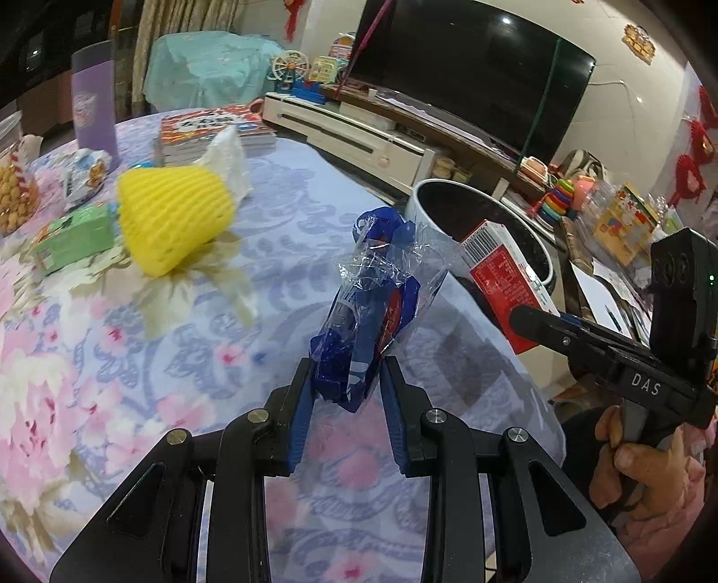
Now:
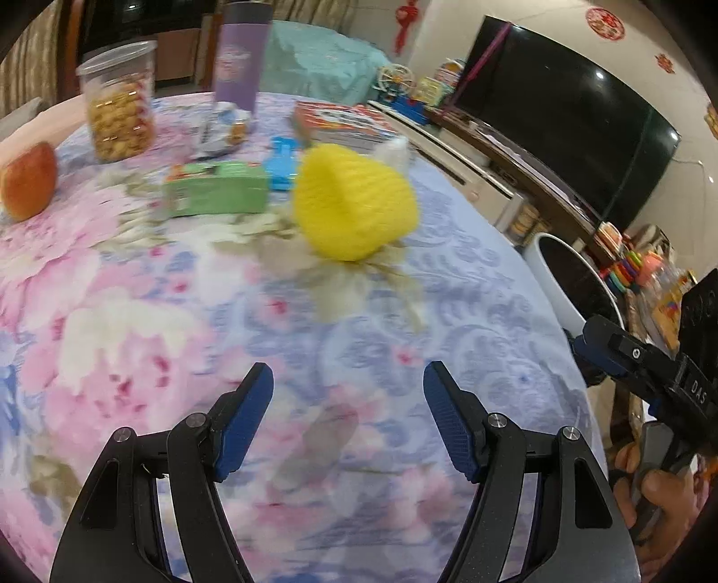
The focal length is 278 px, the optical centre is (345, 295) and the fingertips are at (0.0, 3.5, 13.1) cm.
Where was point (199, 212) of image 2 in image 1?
[64, 264]
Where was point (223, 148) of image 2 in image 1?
[86, 193]
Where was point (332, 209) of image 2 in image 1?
[134, 231]
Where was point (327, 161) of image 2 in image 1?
[121, 189]
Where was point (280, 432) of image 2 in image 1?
[128, 446]
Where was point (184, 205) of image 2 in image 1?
[50, 262]
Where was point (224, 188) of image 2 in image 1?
[75, 236]
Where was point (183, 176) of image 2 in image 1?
[46, 236]
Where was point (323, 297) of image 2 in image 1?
[151, 314]
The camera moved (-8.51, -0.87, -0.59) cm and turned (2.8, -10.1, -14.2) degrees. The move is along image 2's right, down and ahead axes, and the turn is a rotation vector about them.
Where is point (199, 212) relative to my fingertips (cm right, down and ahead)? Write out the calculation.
In image 1: (64, 264)
Lens distortion: too large to triangulate
Depth by eye ≈ 18.9 cm
Right of the camera ≈ -11.4 cm
Down from the camera ≈ -6.5 cm
From the fingertips = (right, down, depth) - fingertips = (-11.4, -6.5, 18.9) - (0.0, 3.5, 13.1) = (-11.4, -10.0, 5.8) cm
Between the fingers? no
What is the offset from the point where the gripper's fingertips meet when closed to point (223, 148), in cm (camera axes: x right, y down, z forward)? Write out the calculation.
In image 1: (86, 193)
Lens distortion: too large to triangulate
Depth by eye ≈ 25.1 cm
Right of the camera ≈ -13.3 cm
Down from the camera ≈ -16.0 cm
From the fingertips = (right, down, depth) - fingertips = (-13.3, -16.0, 25.1) - (0.0, 3.5, 13.1) = (-13.3, -19.5, 12.0) cm
Between the fingers? no
